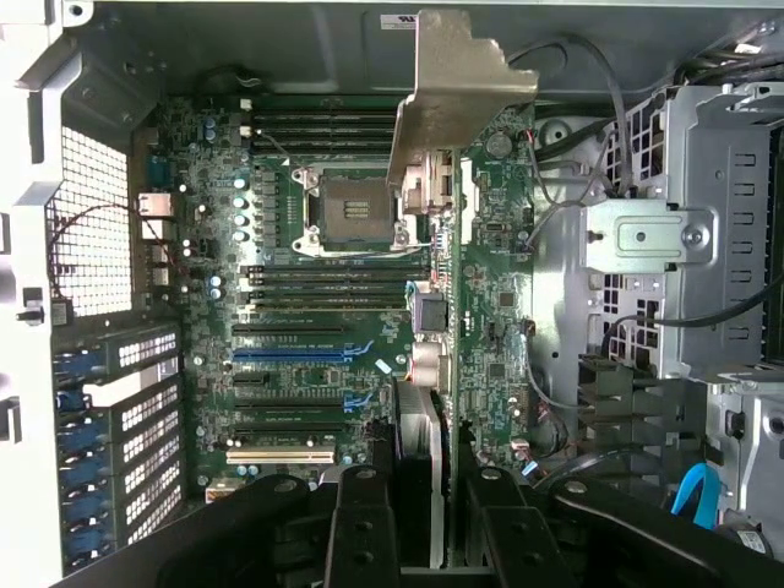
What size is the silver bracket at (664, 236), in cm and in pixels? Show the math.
Actual size ~ 8.8 cm
Edges: (584, 236), (713, 236)
Size in the image = 713 - 584 = 129 px
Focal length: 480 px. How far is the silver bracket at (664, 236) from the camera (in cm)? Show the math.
Depth = focal length * actual size / size in the image = 480 * 8.8 / 129 = 32.7 cm
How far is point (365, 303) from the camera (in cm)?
38.9
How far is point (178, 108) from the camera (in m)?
0.379
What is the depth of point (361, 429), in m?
0.396
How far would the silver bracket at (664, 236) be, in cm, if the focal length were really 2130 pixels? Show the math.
Depth = focal length * actual size / size in the image = 2130 * 8.8 / 129 = 145.3 cm
